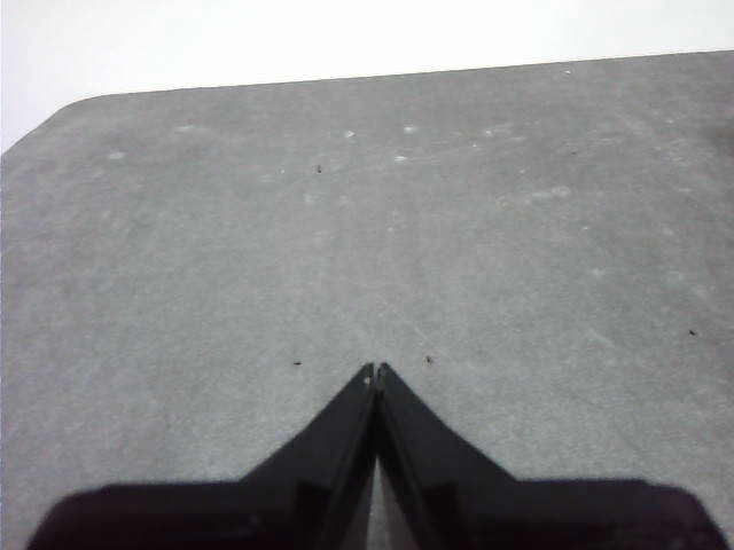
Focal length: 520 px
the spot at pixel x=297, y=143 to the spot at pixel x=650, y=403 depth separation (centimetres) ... 27
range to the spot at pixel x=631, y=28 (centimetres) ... 65
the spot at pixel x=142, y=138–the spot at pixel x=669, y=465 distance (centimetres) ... 55
